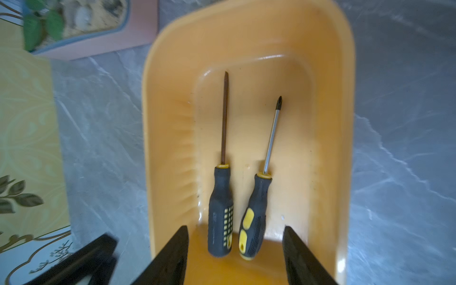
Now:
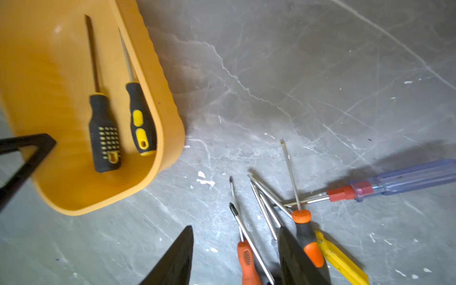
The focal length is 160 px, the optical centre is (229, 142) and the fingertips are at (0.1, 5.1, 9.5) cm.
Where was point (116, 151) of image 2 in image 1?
[230, 234]
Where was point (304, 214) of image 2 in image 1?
out of view
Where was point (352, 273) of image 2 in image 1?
out of view
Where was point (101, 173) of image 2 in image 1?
[214, 257]
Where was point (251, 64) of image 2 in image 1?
[433, 147]
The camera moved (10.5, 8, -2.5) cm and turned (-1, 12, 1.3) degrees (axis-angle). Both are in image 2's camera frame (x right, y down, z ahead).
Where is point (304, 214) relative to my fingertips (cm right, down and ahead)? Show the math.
Same point in image 1: out of view, so can't triangulate
Estimated depth ≈ 16.3 cm
Right of the camera ≈ 7.7 cm
Down from the camera ≈ 6.8 cm
Offset = (right, down, depth) − fingertips = (7.7, 6.8, 16.3) − (0.1, 5.1, 9.5) = (7.6, 1.7, 6.8) cm
Between the fingers? no
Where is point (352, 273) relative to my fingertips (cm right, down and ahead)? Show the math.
Same point in image 1: out of view, so can't triangulate
Estimated depth ≈ 16.3 cm
Right of the camera ≈ 12.6 cm
Down from the camera ≈ 12.5 cm
Offset = (right, down, depth) − fingertips = (12.6, 12.5, 16.3) − (0.1, 5.1, 9.5) = (12.5, 7.4, 6.8) cm
Between the fingers? no
